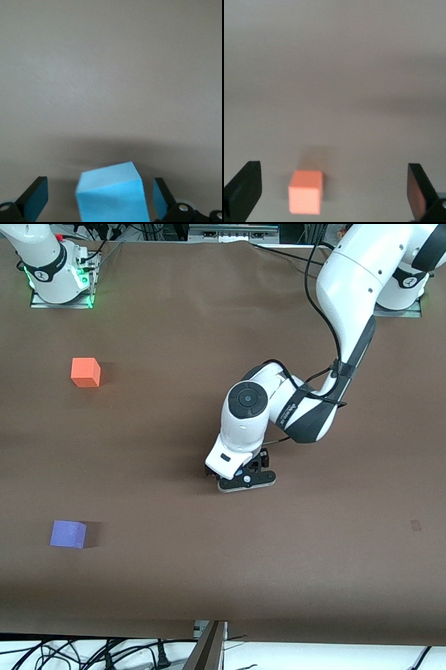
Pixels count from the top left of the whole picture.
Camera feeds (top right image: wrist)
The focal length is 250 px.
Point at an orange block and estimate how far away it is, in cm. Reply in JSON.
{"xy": [305, 192], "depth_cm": 51.0}
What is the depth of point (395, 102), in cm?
51.7
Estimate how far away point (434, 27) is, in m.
0.477
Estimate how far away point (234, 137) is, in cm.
53.6
